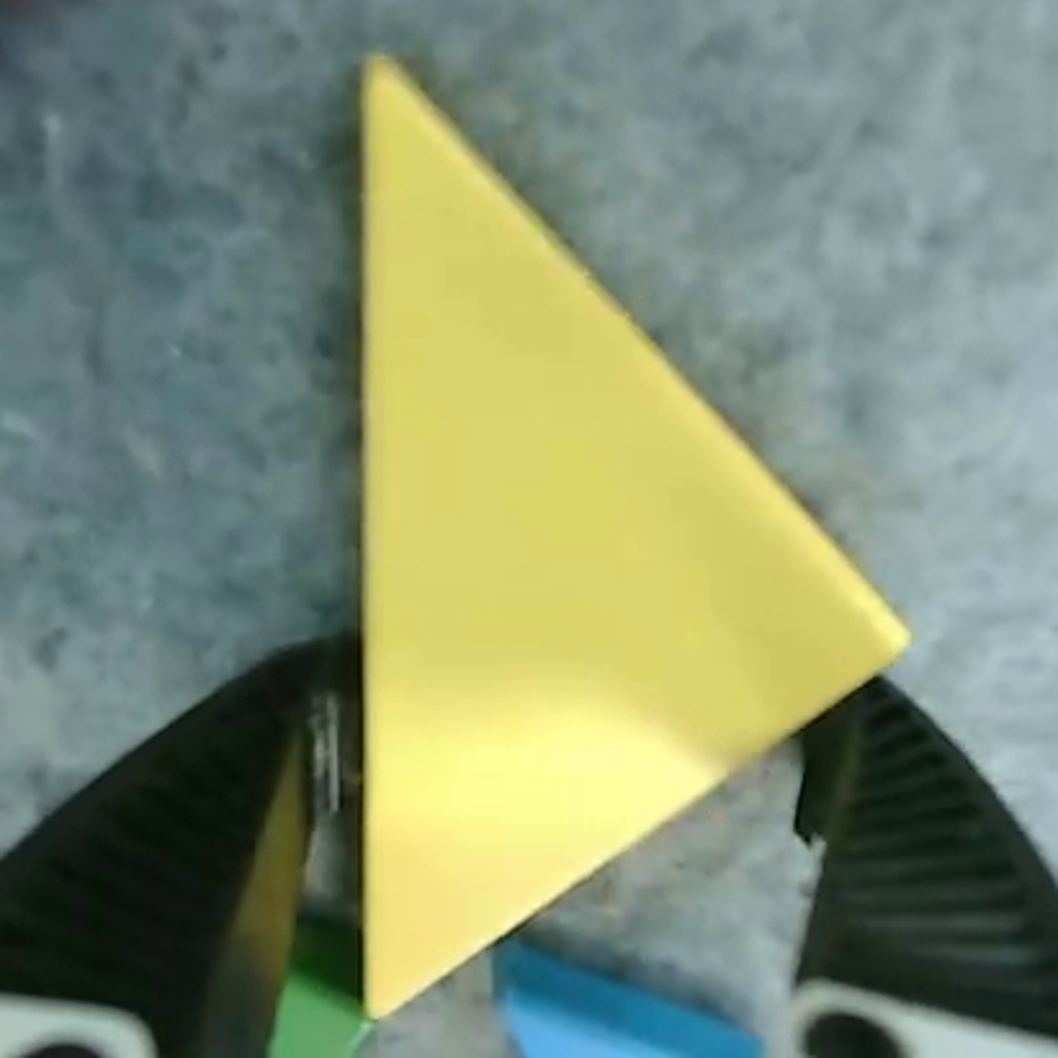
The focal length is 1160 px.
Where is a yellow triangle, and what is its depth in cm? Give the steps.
Pixel: (606, 613)
Edge pixels: (366, 538), (827, 538)
Apparent span = 827 - 366 = 461 px
True span: about 4.0 cm
Depth = focal length * true span / apparent span = 1160 * 4.0 / 461 = 10.1 cm
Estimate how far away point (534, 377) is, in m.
0.096
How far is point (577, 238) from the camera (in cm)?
9.9
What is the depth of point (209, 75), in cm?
9.5
